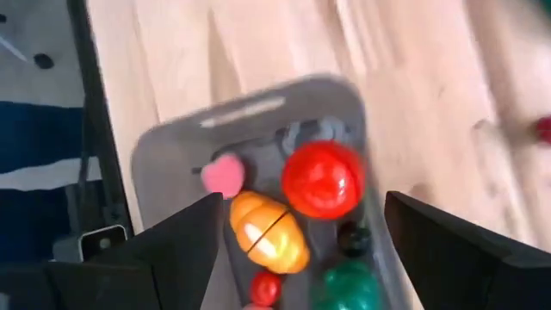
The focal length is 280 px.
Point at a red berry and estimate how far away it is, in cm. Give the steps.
Pixel: (267, 281)
Edges: (250, 288), (281, 288)
Apparent size = 281 - 250 = 31 px
True size: about 2.3 cm
Depth = focal length * true size / apparent size = 280 * 2.3 / 31 = 20.8 cm
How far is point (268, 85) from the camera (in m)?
0.24
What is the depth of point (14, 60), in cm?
129.2
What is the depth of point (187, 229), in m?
0.08
